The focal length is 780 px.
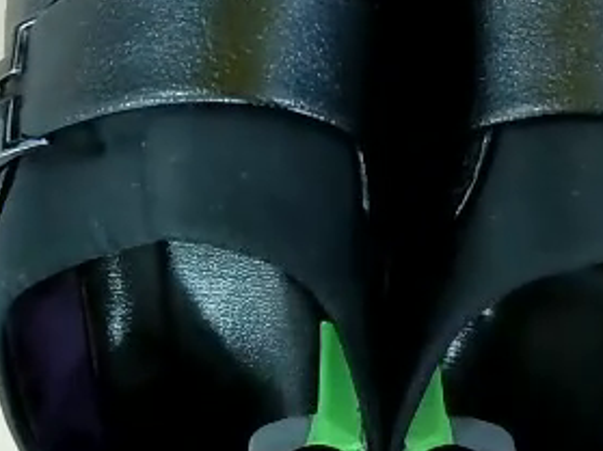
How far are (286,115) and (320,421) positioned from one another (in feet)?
0.142

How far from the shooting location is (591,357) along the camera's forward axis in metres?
0.118

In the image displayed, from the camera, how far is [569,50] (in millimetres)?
96

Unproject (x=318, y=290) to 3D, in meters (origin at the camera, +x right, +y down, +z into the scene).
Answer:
(0.002, 0.008, 0.101)

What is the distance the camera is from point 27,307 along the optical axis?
0.364ft

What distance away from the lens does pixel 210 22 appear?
0.329ft

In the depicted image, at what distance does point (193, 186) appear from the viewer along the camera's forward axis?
0.319ft

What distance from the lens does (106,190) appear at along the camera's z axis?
10.0 centimetres

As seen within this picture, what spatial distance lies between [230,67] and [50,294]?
0.148 feet

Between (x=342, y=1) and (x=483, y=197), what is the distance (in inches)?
1.33

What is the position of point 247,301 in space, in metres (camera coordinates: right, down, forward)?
(-0.008, 0.012, 0.122)

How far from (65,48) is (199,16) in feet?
0.068

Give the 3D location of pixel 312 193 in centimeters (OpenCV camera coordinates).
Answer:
(0.1, -0.4, 10.0)

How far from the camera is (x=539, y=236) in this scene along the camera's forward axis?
0.304ft

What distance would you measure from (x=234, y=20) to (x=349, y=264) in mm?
36

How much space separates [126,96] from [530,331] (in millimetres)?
71

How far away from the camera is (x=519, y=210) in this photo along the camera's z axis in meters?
0.095

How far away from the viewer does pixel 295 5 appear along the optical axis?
0.336 ft
